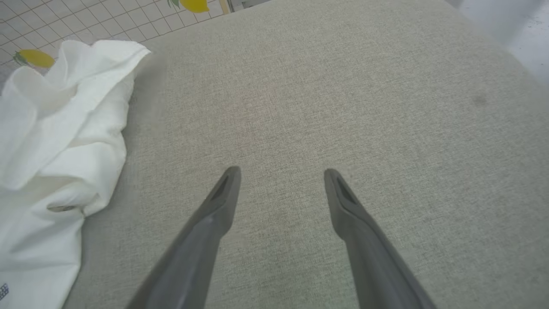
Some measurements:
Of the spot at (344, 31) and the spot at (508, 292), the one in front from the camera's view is the spot at (508, 292).
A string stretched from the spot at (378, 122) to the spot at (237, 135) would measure 5 inches.
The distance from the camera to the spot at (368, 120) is 7 inches.
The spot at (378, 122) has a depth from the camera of 7 inches.
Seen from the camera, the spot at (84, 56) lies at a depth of 7 inches.
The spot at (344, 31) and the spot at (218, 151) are 8 inches apart.
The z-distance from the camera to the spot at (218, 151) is 7 inches.
